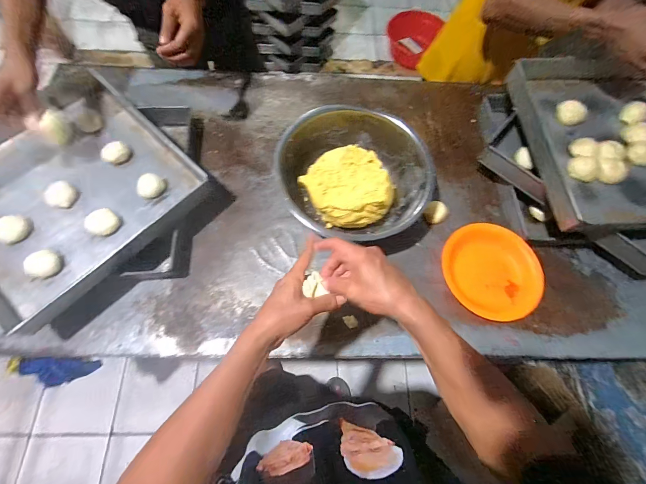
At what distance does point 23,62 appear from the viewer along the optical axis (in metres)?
0.558

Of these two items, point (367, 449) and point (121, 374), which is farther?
point (121, 374)

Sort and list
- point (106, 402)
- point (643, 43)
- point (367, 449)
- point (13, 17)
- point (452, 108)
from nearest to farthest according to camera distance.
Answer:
point (367, 449)
point (13, 17)
point (643, 43)
point (452, 108)
point (106, 402)

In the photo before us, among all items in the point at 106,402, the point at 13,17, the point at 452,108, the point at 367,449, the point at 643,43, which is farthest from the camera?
the point at 106,402

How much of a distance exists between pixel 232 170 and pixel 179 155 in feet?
0.469

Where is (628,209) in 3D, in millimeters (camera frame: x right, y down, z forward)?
(677, -73, 671)

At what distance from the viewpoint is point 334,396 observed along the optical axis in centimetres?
128.3

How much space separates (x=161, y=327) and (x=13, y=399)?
1.142 m

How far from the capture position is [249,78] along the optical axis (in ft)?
3.057

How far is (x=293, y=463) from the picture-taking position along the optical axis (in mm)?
289

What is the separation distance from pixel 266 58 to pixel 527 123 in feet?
5.108

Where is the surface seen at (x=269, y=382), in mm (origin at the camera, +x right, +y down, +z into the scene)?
(-227, 592, 1278)

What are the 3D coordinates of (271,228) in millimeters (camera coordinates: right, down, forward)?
(-126, -33, 748)

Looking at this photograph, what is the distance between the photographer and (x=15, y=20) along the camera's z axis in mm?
539

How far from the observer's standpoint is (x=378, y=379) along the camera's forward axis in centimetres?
126.1

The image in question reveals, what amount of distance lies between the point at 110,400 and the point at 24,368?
62.4 centimetres

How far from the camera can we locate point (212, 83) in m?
0.908

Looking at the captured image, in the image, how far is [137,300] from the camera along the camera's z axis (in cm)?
67.3

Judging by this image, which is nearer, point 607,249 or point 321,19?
point 607,249

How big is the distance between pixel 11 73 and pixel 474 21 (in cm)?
107.1

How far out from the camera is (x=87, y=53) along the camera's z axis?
1.850 metres

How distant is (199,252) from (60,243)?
0.912 ft

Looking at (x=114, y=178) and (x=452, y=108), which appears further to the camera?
(x=452, y=108)
